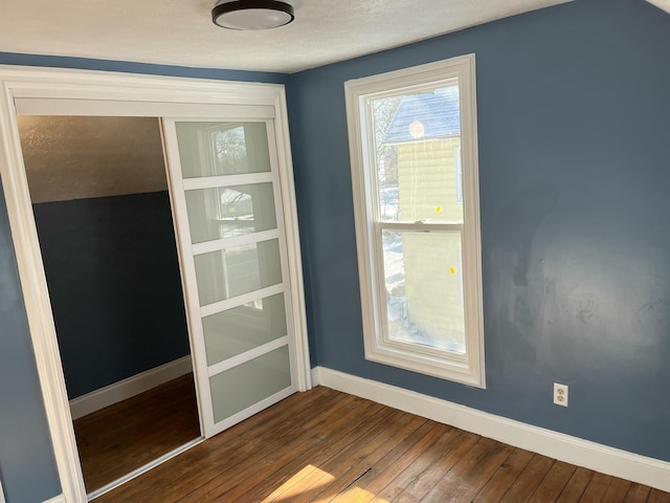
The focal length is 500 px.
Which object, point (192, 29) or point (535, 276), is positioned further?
point (535, 276)

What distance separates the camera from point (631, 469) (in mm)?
2473

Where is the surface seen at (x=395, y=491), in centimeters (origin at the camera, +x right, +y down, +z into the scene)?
(31, 124, 260)

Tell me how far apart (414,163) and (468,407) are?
4.98 feet

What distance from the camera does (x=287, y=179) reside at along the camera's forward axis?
3.54m

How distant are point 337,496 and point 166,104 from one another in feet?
7.65

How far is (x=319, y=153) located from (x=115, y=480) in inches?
93.4

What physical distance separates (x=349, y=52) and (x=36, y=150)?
6.35 feet

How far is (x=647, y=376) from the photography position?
2.37m

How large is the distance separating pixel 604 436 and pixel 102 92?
3112 millimetres

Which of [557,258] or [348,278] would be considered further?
[348,278]

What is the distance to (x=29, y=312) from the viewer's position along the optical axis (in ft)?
7.91

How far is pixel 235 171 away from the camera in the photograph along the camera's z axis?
10.8 ft

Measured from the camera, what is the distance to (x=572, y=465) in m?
2.64

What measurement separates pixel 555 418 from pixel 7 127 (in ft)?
10.1

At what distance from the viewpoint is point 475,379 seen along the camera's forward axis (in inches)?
117

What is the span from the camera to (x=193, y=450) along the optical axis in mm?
3135

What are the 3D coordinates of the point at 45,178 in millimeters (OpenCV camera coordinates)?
(-1861, -468, 3240)

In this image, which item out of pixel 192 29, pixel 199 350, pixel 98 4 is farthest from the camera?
pixel 199 350

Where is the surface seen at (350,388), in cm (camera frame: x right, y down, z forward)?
(11, 100, 369)

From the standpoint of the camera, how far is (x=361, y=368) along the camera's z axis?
3.61 m

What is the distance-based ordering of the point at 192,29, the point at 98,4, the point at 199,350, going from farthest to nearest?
the point at 199,350, the point at 192,29, the point at 98,4
